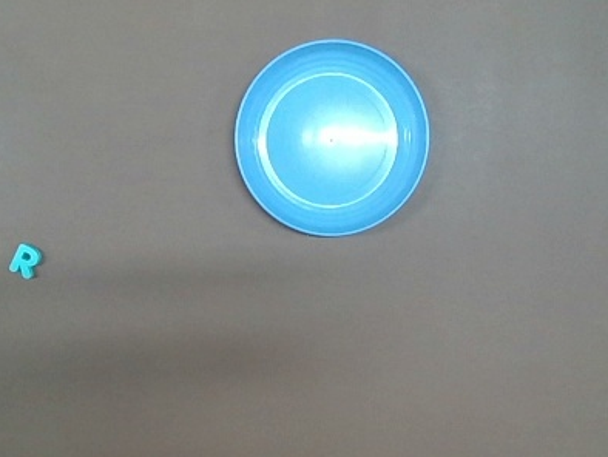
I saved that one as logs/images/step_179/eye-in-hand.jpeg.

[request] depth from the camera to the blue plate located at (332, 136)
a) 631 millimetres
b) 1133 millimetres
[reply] a
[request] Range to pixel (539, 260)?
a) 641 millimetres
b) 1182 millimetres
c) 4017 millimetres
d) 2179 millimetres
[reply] a
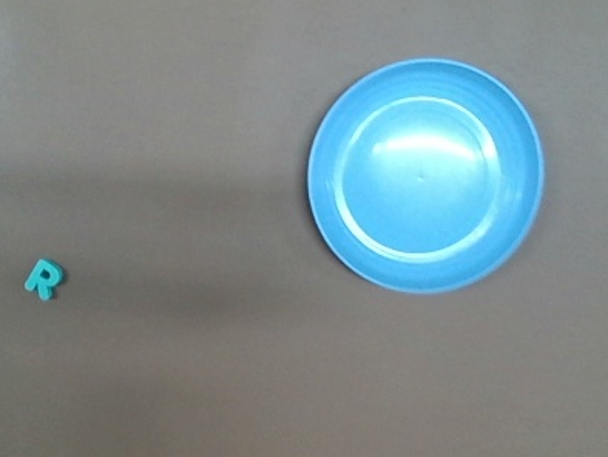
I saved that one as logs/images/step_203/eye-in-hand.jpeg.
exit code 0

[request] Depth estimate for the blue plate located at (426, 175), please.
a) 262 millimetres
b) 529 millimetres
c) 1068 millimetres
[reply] b
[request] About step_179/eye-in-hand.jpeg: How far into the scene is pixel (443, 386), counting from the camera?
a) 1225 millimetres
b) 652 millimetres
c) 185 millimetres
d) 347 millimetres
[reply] b
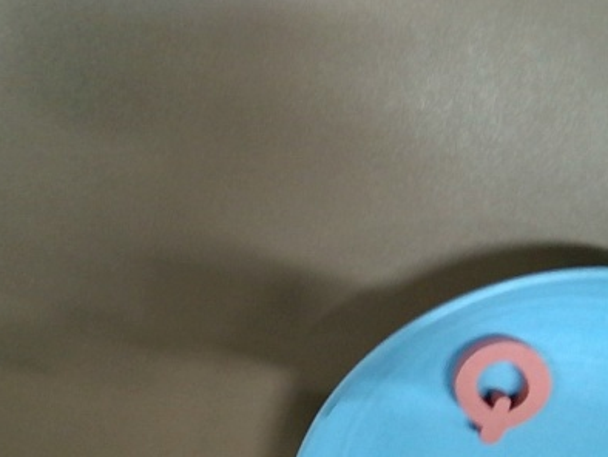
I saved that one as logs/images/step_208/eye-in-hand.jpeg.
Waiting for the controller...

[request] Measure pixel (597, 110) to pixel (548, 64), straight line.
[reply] 22 millimetres
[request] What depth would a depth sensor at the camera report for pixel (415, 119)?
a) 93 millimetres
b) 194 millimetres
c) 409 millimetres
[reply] b
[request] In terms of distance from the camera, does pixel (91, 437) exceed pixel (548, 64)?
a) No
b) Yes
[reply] b
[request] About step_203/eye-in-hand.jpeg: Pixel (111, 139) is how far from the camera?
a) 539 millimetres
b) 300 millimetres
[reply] a
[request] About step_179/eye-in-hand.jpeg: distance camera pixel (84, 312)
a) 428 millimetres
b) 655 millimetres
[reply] b
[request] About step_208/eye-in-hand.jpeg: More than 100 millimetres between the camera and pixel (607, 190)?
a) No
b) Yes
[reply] b
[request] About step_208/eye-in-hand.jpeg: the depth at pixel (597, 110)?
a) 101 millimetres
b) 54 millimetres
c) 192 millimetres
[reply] c
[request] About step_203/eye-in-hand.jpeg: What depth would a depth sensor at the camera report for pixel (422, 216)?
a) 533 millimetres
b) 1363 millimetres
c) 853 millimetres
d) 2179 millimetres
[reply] a
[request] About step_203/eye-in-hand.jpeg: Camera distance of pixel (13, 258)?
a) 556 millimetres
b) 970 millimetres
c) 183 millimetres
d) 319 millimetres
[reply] a
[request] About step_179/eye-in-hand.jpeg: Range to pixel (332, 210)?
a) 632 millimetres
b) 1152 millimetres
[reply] a
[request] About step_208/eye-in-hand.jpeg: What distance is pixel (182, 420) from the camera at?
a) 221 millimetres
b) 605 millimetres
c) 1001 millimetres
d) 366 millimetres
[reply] a
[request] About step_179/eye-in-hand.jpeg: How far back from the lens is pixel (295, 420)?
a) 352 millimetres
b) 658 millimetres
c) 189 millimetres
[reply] b
